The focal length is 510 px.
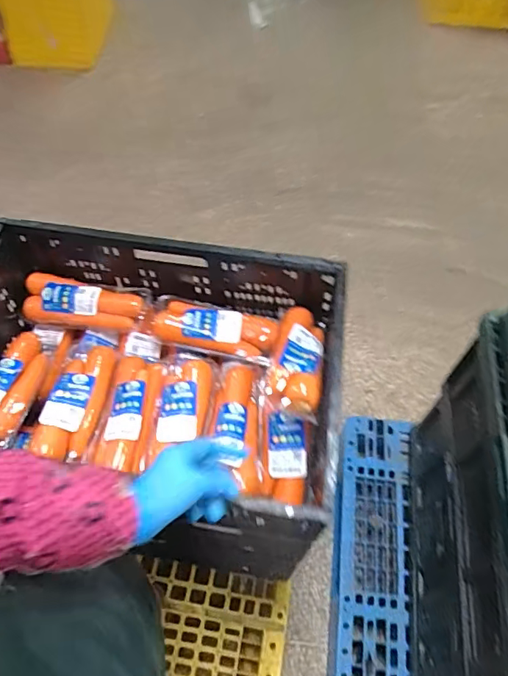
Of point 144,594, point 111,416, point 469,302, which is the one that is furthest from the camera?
point 469,302

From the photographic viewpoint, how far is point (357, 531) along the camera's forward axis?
4.321 feet

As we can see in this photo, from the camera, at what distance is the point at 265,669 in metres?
1.127

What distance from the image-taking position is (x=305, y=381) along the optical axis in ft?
2.533

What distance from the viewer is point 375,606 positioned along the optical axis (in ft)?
3.915

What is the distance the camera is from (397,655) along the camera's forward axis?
1138 mm

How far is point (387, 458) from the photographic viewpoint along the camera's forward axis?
4.520 feet

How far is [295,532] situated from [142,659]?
0.278m

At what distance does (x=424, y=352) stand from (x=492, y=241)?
505 mm

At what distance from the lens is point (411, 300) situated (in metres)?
1.799

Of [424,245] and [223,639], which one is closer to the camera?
[223,639]

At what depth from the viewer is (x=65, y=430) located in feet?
2.644

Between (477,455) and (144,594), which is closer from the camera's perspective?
(144,594)

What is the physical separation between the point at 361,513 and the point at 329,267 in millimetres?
794

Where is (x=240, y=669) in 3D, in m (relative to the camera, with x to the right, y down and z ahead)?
(-0.031, 0.744, 1.157)

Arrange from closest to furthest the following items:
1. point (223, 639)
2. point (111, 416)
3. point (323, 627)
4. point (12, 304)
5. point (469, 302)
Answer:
point (111, 416), point (12, 304), point (223, 639), point (323, 627), point (469, 302)

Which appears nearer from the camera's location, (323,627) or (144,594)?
(144,594)

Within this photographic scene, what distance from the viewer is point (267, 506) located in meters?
0.623

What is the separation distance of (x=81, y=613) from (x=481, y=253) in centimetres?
170.9

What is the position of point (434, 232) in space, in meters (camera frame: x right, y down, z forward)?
(0.673, -0.393, 1.872)

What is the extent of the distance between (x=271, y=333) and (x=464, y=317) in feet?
3.422

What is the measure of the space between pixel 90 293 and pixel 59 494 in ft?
1.660

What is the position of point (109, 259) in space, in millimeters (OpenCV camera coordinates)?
(-255, -139, 895)
